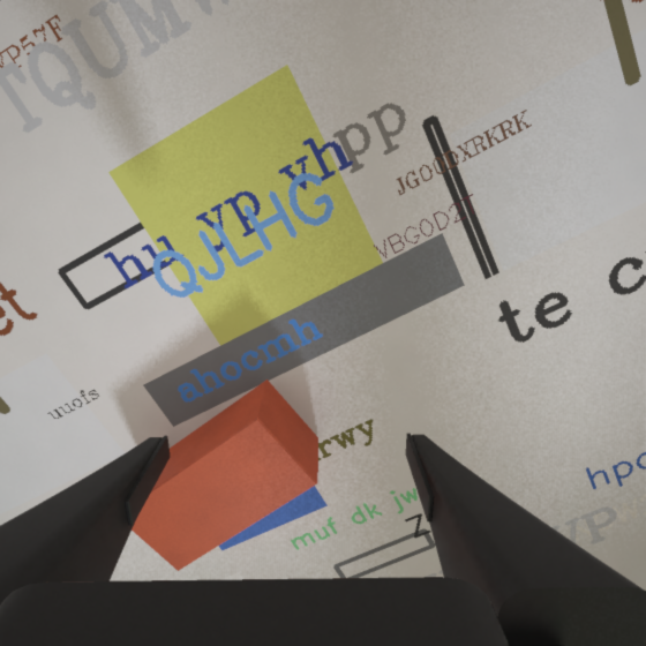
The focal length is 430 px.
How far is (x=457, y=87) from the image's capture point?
16.0 centimetres

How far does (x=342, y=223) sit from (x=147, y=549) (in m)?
0.196

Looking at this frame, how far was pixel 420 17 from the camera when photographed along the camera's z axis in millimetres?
153

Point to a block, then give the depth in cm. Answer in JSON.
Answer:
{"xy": [228, 477], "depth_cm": 17.4}

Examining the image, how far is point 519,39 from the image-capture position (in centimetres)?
15.5

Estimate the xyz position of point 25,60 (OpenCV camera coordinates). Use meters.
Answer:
(-0.107, -0.094, 0.156)

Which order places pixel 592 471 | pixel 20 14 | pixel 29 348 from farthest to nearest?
pixel 592 471 → pixel 29 348 → pixel 20 14

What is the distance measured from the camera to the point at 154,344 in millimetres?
192

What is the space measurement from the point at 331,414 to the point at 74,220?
0.448 feet

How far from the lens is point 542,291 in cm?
18.5

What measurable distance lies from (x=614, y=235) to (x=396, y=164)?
0.095 metres

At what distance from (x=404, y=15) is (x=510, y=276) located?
0.348ft

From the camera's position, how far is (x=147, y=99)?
0.160 m

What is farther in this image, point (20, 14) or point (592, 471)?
point (592, 471)

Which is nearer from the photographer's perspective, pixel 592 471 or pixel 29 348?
pixel 29 348

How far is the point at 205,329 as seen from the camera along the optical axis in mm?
190

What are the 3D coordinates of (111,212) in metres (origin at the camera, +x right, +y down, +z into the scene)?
(-0.084, -0.044, 0.173)

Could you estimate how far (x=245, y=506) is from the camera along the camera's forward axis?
0.179 metres
